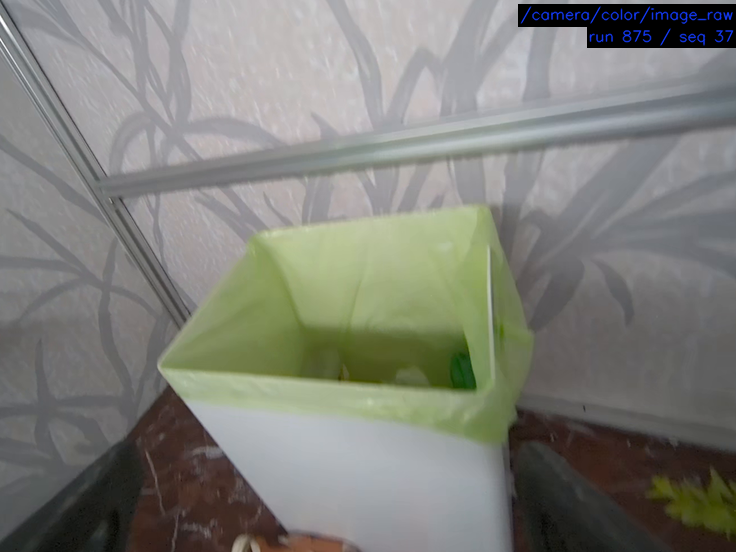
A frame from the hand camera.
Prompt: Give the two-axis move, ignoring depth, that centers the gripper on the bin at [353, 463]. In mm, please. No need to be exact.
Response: 28 mm right, 207 mm down

